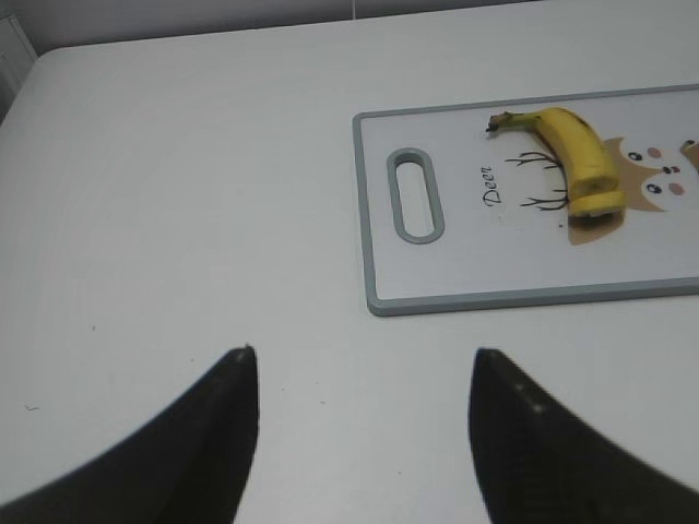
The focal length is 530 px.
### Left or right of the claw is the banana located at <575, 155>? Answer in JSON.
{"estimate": "right"}

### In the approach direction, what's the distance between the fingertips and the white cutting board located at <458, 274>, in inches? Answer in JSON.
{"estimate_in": 10.7}

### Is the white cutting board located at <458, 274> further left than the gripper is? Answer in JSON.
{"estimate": false}

